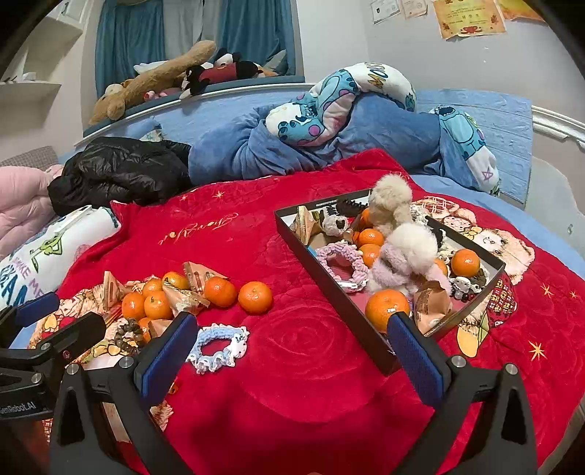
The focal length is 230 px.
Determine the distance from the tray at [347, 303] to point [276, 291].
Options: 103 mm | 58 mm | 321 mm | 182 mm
103 mm
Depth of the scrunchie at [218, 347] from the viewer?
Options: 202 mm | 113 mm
202 mm
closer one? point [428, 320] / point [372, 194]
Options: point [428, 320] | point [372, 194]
point [428, 320]
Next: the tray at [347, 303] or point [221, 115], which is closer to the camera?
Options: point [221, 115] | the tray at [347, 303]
the tray at [347, 303]
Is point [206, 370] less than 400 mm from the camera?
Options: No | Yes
Yes
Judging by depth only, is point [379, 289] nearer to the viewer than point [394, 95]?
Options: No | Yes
Yes
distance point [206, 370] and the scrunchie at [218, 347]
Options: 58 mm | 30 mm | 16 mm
30 mm
